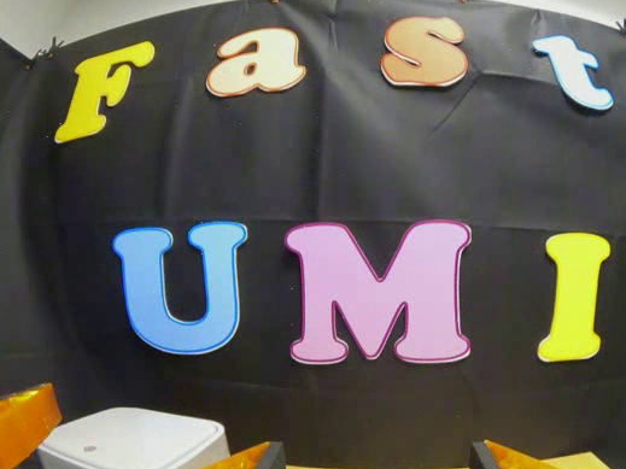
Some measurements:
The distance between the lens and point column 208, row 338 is 76 cm.
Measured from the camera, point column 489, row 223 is 69 cm away.
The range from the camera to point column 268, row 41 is 83 cm.
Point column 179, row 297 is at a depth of 77 cm.
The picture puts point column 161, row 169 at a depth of 80 cm.
